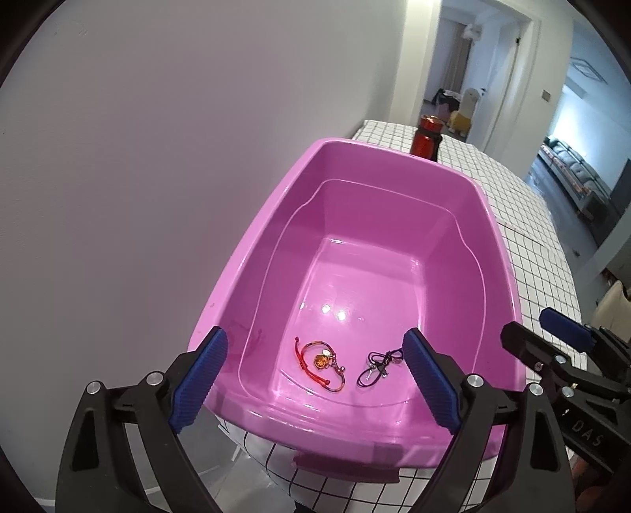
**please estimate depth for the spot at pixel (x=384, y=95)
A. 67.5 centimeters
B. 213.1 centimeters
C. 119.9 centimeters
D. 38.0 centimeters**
C

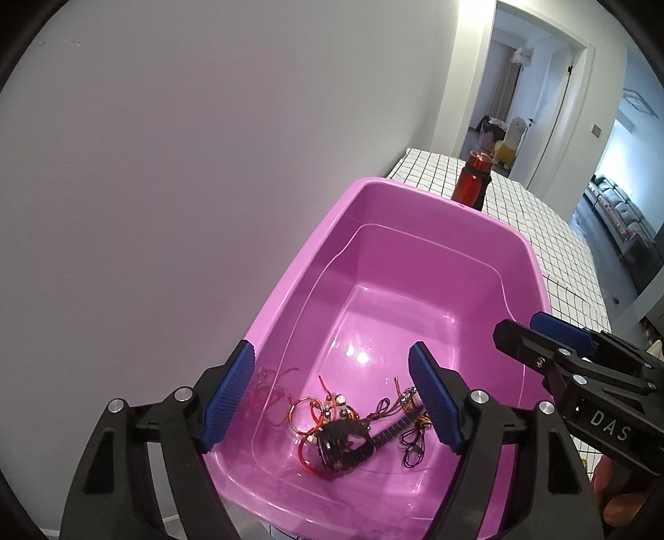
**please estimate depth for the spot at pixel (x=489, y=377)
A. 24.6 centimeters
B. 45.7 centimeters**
A

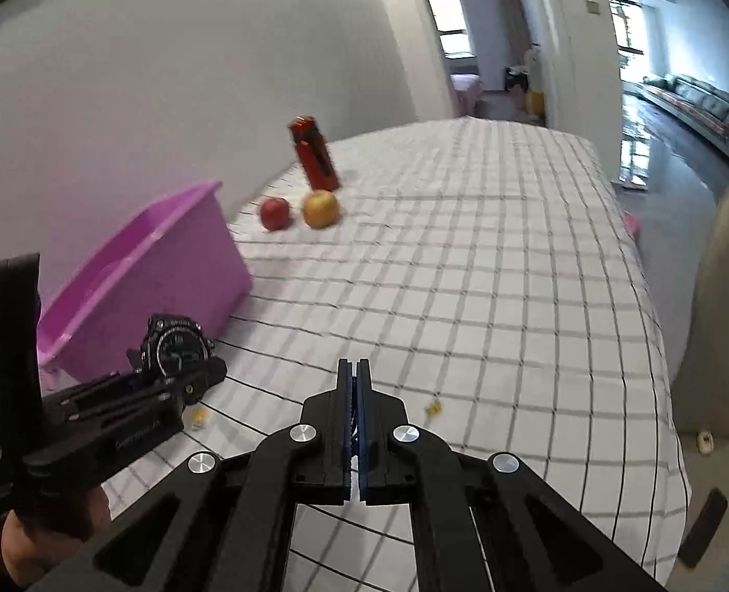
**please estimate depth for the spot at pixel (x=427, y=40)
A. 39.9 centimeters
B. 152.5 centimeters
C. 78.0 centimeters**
B

